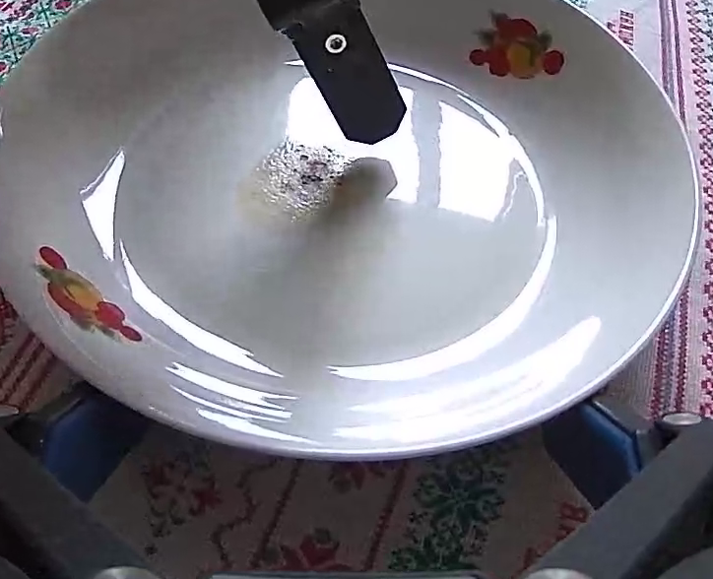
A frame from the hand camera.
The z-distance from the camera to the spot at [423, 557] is 14.4 centimeters.
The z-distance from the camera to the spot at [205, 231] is 16.7 centimeters.
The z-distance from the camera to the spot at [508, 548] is 14.5 centimeters.
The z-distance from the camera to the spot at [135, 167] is 17.4 centimeters.
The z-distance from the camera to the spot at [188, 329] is 15.1 centimeters.
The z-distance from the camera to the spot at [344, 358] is 15.2 centimeters.
